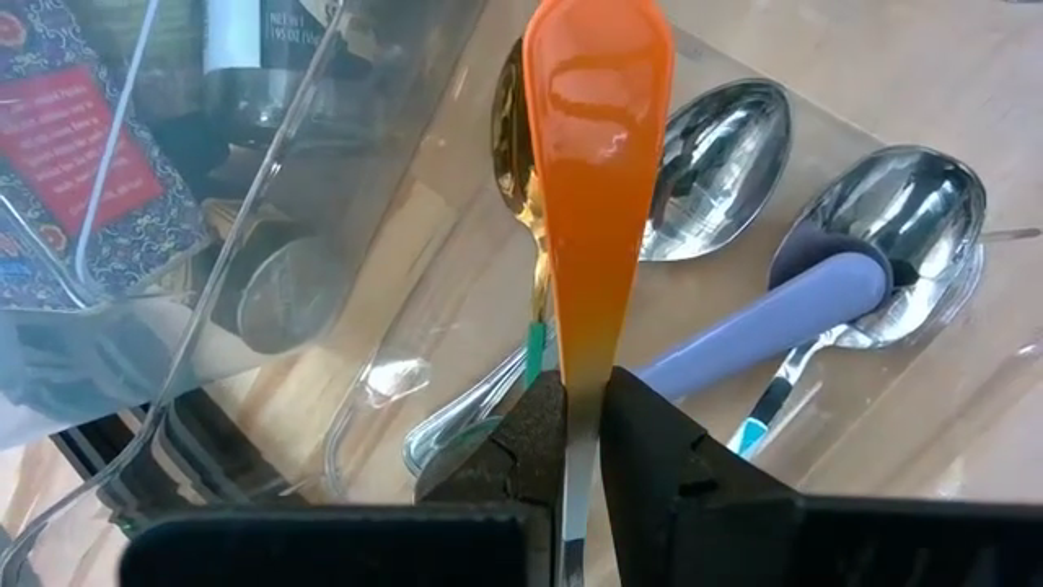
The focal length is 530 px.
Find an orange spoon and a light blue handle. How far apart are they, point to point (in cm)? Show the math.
Orange spoon: at (598, 46), depth ≈ 6.2 cm
Light blue handle: at (838, 291), depth ≈ 14.4 cm
Gap across the image ≈ 8.2 cm
Depth gap = 14.4 - 6.2 = 8.2 cm
Straight-line distance = √(gap across the image² + depth gap²) = √(8.2² + 8.2²) = 11.6 cm
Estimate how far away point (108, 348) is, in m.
0.15
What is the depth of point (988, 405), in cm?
14.7
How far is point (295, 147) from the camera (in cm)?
16.8
